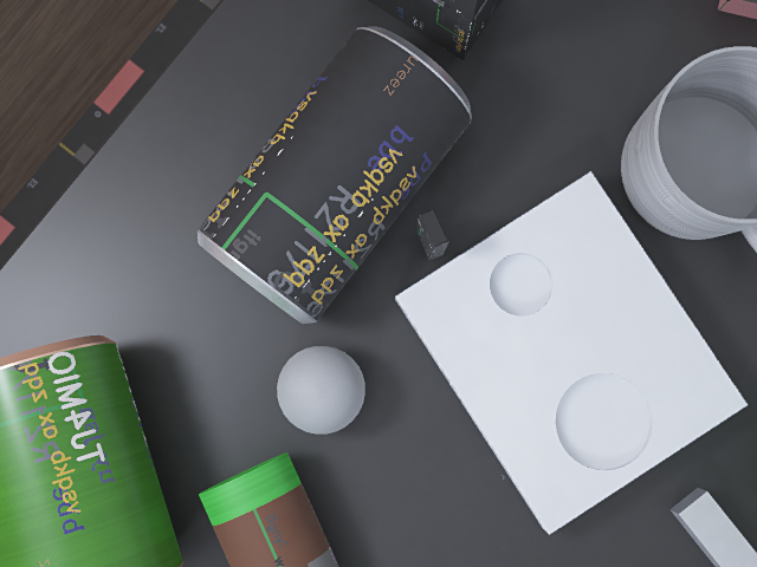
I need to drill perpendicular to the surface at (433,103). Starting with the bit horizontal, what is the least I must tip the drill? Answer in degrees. 56
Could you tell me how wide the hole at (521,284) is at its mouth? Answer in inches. 1.1
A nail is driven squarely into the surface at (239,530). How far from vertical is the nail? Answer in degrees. 22
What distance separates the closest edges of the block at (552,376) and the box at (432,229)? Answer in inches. 0.2
